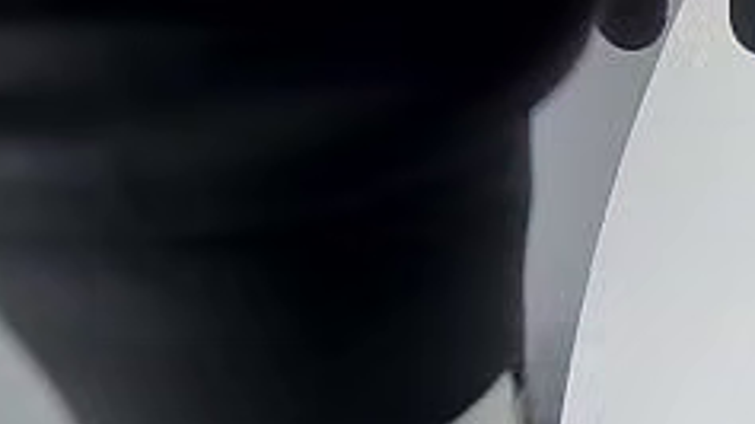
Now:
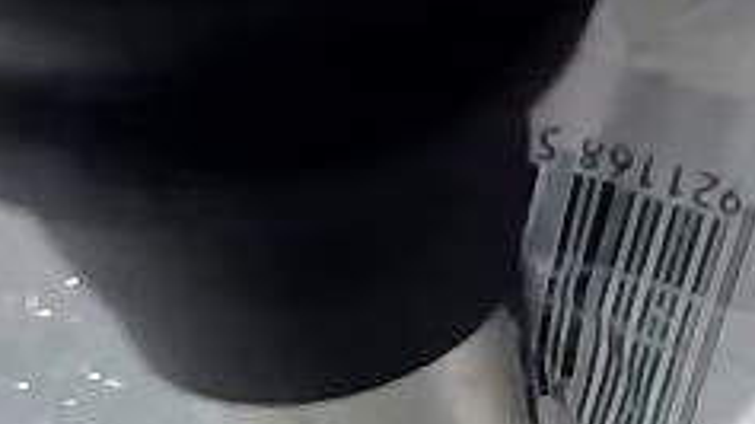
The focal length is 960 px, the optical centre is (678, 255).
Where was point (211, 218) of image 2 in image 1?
on the gripper
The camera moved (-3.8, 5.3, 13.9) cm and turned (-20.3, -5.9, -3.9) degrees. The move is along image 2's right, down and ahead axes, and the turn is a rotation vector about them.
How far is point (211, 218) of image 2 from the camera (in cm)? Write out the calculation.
Same point in image 1: it moves with the camera, so can't triangulate
Depth ≈ 5.1 cm
